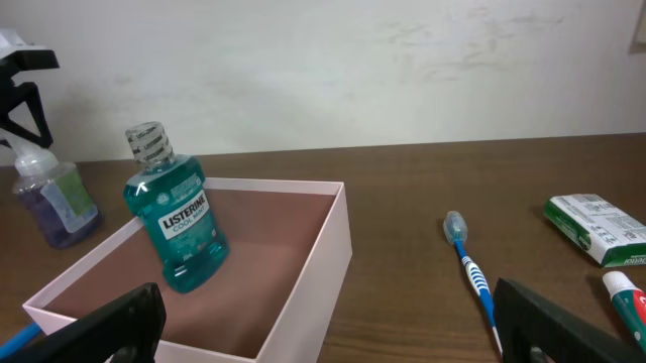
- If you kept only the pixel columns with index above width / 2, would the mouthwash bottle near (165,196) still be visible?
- No.
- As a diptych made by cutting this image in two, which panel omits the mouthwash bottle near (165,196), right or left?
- Right.
